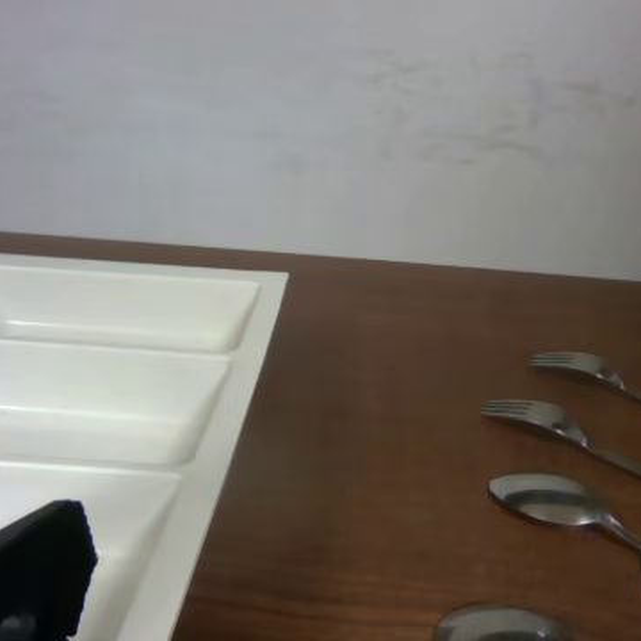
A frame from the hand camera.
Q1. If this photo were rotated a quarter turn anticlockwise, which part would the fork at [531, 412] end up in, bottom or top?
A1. top

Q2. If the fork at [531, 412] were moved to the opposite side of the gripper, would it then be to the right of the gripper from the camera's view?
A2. no

